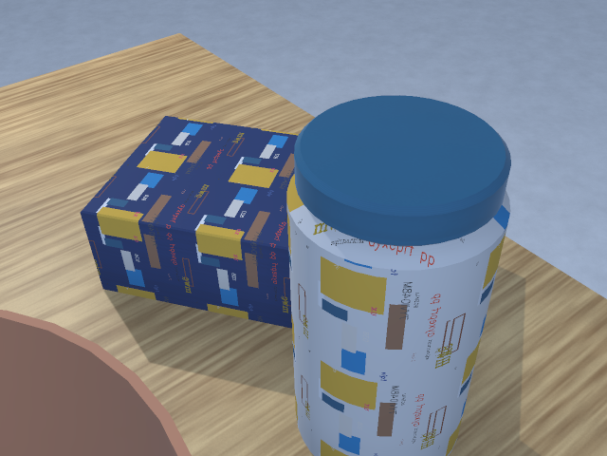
Ranking the jar @ (392,271) and the spot at pixel (522,59) by depth, the farther comes out as the spot at pixel (522,59).
In this image, the depth of the spot at pixel (44,347) is roughly 20.2 centimeters.
In terms of distance to the camera, between the spot at pixel (12,304) and the spot at pixel (575,248) the larger belongs to the spot at pixel (575,248).
The spot at pixel (480,256) is at a depth of 19.9 centimeters.
Between the spot at pixel (503,159) and the spot at pixel (520,120), the one that comes first in depth is the spot at pixel (503,159).
